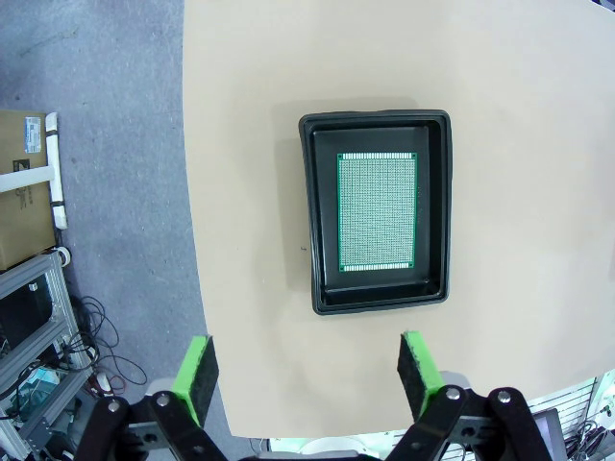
Question: Need depth of the shallow black plastic tray from the camera.
Answer: 31.5cm.

Question: Edge to edge, how wide is the green board located at (377,181)?
Answer: 7.9cm.

Question: What would a ruler say the green board located at (377,181) is, lengthwise?
Answer: 11.8cm.

Question: Along the viewing direction, how far away is the green board located at (377,181)?
Answer: 33.0cm.

